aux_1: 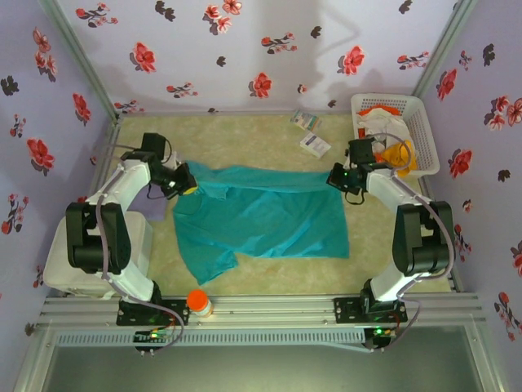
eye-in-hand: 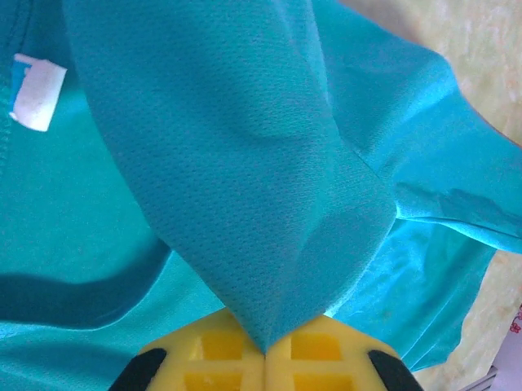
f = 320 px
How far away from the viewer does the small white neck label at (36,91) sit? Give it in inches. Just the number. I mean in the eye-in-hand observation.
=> 4.8
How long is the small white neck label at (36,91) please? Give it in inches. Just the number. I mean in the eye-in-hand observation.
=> 1.0
